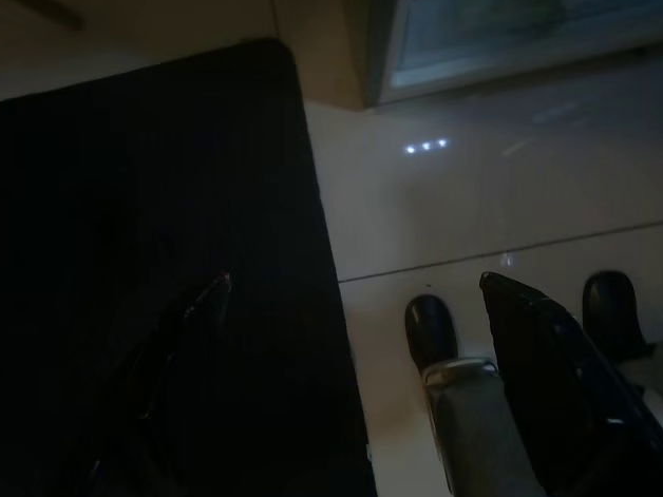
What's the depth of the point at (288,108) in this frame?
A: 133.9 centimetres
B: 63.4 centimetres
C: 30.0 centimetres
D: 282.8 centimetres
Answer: B
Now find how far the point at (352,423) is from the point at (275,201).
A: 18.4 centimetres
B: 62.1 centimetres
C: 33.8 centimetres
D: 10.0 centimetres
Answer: C
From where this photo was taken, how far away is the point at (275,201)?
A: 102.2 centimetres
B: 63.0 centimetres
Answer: B
